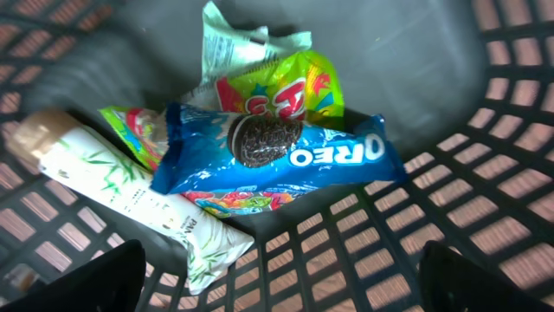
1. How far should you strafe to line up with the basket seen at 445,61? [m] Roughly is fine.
right 0.14 m
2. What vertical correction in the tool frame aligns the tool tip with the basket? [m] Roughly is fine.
up 0.04 m
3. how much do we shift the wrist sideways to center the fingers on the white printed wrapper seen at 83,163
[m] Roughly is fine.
left 0.15 m
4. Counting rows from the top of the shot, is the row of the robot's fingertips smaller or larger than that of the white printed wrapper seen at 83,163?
larger
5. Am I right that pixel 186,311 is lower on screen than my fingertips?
yes
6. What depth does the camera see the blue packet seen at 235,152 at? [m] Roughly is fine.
about 0.17 m
